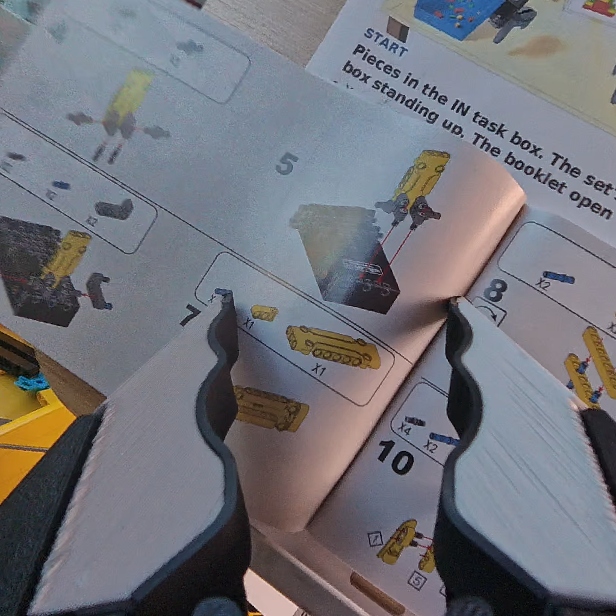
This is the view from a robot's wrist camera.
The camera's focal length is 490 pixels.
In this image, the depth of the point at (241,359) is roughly fifteen centimetres.
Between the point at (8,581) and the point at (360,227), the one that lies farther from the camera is the point at (360,227).
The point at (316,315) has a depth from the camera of fifteen centimetres.
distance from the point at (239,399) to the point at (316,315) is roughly three centimetres
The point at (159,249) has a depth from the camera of sixteen centimetres.
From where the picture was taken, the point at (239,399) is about fifteen centimetres away.
